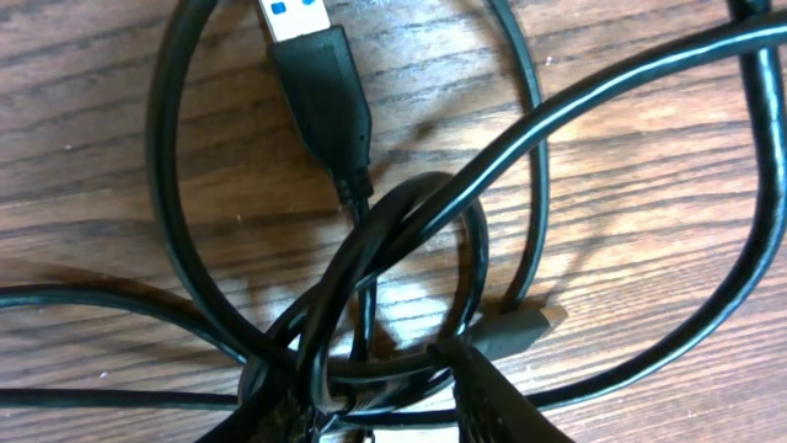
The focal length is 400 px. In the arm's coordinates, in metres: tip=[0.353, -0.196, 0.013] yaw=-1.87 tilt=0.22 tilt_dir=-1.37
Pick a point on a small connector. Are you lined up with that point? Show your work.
Small connector: pixel (296, 17)
Where the gripper would land: (380, 326)
Offset right in the picture ≈ -0.017 m
Offset up in the picture ≈ 0.075 m
Picture right, in the arm's axes = (cos(yaw), sin(yaw)) = (cos(-1.87), sin(-1.87)) = (-0.295, -0.956)
Picture up, in the arm's axes = (-sin(yaw), cos(yaw)) = (0.956, -0.295)
Move = offset right · picture right + offset up · picture up = -0.017 · (-0.295, -0.956) + 0.075 · (0.956, -0.295) = (0.077, -0.006) m
Goal = tip + move = (0.353, -0.196) + (0.077, -0.006) = (0.430, -0.202) m
Length of the move = √(0.077² + (-0.006)²) = 0.077 m
Lined up (within 0.02 m)? 0.077 ≥ 0.02, so no
